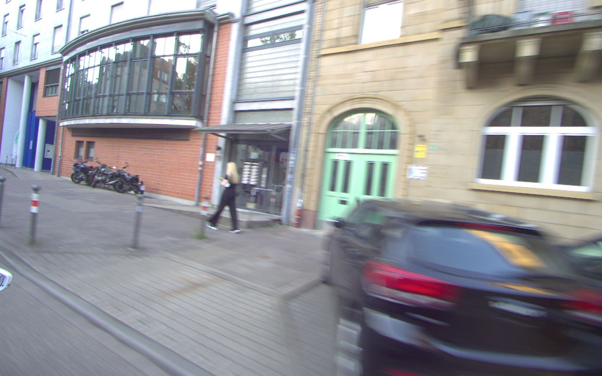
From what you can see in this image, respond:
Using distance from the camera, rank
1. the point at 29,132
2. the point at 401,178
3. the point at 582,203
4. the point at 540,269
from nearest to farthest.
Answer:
1. the point at 540,269
2. the point at 582,203
3. the point at 401,178
4. the point at 29,132

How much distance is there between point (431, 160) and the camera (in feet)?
24.8

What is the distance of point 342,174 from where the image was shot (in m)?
9.57

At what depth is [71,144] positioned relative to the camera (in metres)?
18.4

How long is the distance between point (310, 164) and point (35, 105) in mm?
27075

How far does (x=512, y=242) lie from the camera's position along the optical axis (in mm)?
2097

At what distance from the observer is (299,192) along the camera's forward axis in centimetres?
1002

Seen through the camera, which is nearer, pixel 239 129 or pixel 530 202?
pixel 530 202

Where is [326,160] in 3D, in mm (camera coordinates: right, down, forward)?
(771, -1081, 9810)

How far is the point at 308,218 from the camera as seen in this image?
9.76 meters

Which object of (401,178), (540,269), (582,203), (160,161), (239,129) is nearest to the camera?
(540,269)

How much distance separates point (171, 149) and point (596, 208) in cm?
1387

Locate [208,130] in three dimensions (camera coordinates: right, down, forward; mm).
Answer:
(-3083, -2089, 10177)

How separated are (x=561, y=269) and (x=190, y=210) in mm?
10076

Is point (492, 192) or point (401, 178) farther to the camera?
point (401, 178)

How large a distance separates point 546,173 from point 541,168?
149mm

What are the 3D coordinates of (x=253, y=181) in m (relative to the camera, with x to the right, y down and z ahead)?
(-1.78, -0.54, 11.31)

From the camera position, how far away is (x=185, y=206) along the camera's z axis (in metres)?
12.1

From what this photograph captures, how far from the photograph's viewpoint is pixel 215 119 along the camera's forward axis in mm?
12148

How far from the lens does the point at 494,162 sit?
714 cm

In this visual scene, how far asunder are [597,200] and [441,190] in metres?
2.78

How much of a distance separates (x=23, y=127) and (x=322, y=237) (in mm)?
26964

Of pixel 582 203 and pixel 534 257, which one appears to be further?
pixel 582 203
